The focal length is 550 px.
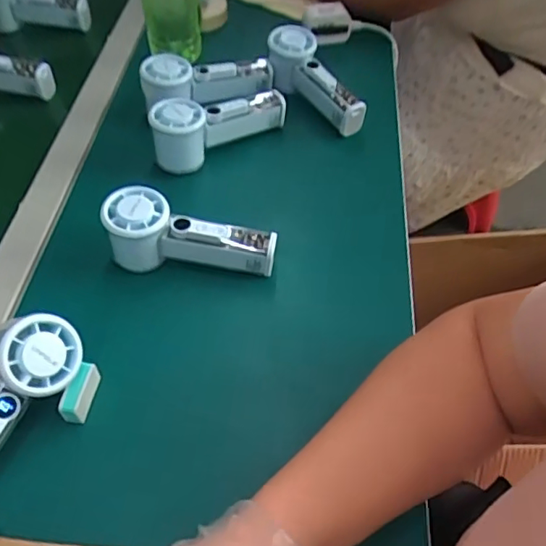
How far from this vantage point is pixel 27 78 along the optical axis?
2.145 feet

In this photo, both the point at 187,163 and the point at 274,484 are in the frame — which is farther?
the point at 187,163

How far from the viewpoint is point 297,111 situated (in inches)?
25.14

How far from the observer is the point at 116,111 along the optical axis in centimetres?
60.8

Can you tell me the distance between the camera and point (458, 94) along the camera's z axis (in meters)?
0.84

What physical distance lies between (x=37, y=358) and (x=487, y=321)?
0.31 metres

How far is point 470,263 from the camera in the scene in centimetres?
95.9

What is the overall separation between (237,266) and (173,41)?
35.3 cm

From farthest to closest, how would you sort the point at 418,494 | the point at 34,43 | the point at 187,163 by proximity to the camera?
the point at 34,43
the point at 187,163
the point at 418,494

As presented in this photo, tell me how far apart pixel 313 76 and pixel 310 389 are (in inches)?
16.95

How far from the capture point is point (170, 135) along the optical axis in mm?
537

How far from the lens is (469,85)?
84.1 cm

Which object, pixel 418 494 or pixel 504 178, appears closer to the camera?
pixel 418 494

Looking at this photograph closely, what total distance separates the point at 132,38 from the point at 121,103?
12.4 cm

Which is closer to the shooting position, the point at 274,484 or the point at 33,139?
the point at 274,484

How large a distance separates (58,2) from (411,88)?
56.5 centimetres

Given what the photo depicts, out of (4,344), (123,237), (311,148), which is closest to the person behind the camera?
(4,344)

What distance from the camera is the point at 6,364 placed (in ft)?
1.22

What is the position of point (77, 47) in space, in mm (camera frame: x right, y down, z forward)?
(-291, -335, 811)

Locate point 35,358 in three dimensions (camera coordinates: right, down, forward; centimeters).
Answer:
(-16.5, 5.9, 38.0)

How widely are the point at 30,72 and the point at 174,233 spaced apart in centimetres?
34.2

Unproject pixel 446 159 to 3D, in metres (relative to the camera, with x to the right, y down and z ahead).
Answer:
(0.283, -0.185, 0.891)

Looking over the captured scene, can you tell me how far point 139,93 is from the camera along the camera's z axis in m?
0.61
